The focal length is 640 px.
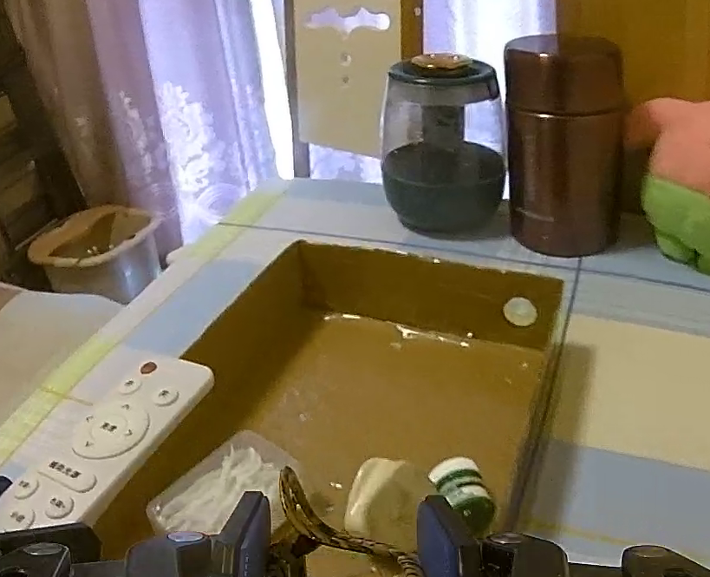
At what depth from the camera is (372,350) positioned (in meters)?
0.486

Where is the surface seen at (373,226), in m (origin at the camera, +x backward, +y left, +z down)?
(-0.658, -0.019, -0.063)

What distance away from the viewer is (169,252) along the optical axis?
6.843 ft

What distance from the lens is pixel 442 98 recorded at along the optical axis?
0.576m

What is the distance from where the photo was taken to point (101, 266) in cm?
177.8

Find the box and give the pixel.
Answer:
(536, 396)

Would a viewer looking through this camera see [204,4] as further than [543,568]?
Yes

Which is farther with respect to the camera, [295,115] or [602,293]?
[295,115]

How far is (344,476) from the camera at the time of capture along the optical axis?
382 mm

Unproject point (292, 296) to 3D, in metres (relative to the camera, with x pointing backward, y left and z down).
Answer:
(-0.516, 0.050, 0.006)

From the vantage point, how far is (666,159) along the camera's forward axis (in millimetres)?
520

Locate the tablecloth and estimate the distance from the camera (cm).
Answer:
(693,431), 37.9 cm

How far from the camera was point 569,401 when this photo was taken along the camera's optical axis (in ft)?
1.383

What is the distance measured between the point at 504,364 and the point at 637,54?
0.343 m

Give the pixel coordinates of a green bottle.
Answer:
[463,488]

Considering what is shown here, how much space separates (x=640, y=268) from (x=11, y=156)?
6.840 ft

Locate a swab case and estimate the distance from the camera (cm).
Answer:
(217, 478), 35.5 cm

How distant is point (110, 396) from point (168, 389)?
24 millimetres

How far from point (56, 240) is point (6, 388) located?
113.9cm

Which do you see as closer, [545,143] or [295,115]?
[545,143]

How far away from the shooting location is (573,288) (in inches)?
21.24
